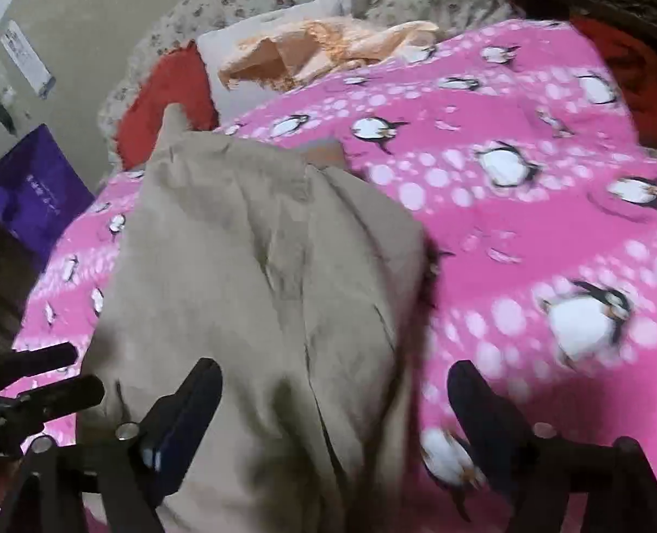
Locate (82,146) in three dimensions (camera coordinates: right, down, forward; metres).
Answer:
(-1.001, -0.494, 1.029)

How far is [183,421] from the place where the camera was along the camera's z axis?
0.253 ft

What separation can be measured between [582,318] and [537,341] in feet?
0.09

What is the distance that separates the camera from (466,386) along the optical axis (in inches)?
3.59

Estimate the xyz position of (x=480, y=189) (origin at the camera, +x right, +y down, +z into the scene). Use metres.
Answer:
(0.107, -0.054, 0.215)

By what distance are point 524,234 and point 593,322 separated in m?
0.07

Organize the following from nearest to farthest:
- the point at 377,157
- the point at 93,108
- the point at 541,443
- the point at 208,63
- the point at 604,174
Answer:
the point at 541,443 < the point at 604,174 < the point at 377,157 < the point at 208,63 < the point at 93,108

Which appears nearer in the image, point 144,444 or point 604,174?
point 144,444

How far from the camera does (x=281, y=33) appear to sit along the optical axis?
0.49 m

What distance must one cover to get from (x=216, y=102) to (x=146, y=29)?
1.753ft

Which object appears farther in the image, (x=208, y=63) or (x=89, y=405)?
(x=208, y=63)

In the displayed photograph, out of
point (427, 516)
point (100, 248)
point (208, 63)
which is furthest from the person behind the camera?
point (208, 63)

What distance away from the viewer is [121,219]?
0.42 metres

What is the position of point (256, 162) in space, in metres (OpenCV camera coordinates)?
(-0.051, -0.074, 0.226)

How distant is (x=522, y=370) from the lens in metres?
0.15

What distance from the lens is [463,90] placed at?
0.888ft

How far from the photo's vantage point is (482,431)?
0.249ft

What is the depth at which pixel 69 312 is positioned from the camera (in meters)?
0.38

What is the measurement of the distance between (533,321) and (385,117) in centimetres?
21.7

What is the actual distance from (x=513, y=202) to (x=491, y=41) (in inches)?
10.56

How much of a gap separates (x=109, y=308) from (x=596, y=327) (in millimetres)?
322

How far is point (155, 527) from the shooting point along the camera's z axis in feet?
0.14

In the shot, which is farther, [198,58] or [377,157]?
[198,58]
